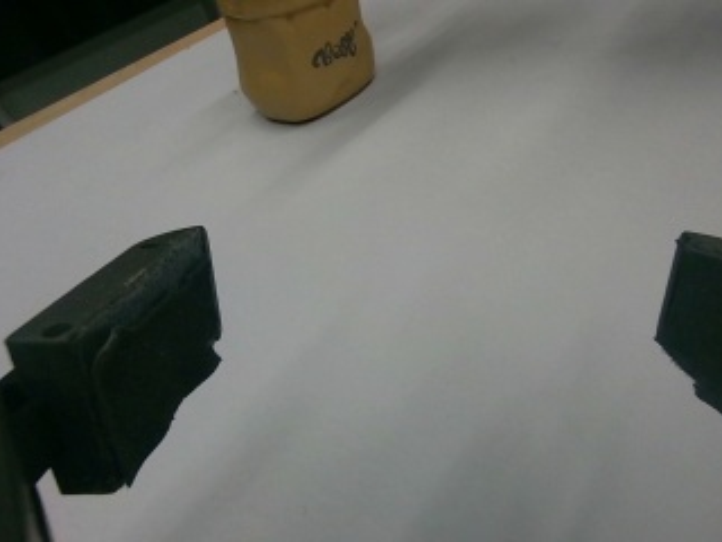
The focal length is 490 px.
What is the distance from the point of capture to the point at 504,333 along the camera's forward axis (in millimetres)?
163

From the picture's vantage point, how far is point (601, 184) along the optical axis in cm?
20.3

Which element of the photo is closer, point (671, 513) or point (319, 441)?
point (671, 513)

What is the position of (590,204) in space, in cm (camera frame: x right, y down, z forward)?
(9.5, -2.8, 19.6)

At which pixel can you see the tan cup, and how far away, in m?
[298,57], 0.267 m

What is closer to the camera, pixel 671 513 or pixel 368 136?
pixel 671 513

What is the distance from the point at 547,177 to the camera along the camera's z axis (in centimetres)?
21.4

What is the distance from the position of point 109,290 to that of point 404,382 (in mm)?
102

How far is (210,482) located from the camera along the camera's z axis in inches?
5.93

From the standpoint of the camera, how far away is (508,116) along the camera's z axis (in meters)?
0.255

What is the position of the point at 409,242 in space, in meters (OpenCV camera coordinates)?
(0.021, -0.012, 0.205)

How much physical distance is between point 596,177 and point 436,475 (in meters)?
0.147

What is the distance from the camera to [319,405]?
0.526 ft

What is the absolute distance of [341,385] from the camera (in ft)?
0.537

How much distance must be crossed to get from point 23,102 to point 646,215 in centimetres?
172.7

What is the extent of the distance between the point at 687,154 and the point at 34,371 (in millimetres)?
241

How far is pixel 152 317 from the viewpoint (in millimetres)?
78

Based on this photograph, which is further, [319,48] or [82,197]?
[82,197]
